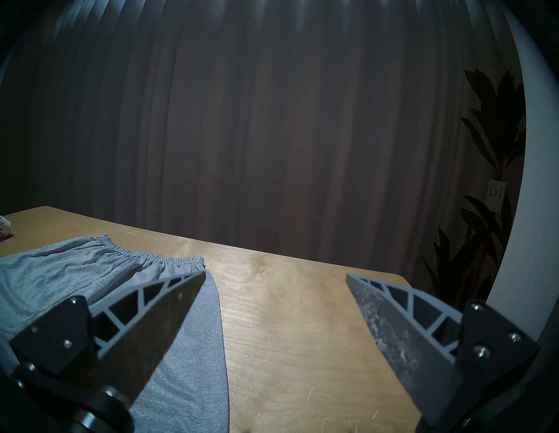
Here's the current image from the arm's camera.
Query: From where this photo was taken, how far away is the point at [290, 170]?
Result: Around 111 cm.
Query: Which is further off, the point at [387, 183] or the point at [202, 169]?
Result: The point at [202, 169].
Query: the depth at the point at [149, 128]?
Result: Around 114 cm.
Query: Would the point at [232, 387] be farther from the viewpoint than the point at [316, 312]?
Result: No.
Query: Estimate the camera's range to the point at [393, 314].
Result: Around 7 cm.
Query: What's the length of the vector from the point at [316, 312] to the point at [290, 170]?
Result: Around 87 cm.
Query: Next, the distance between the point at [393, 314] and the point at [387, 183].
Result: Around 109 cm.
